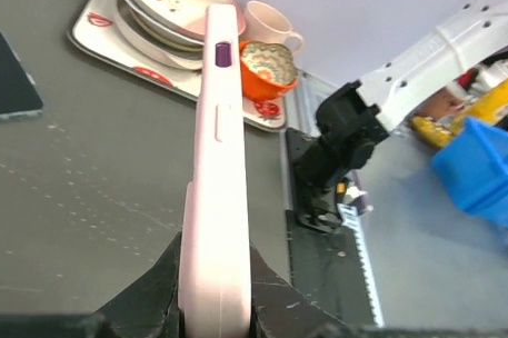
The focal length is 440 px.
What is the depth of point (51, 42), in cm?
58.1
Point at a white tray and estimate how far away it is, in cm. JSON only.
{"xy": [95, 32], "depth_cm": 62.8}
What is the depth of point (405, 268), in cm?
61.9
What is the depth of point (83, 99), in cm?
54.0
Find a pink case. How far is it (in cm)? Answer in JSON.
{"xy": [216, 274], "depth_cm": 7.8}
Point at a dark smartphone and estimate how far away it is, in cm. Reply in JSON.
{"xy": [0, 90], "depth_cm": 47.7}
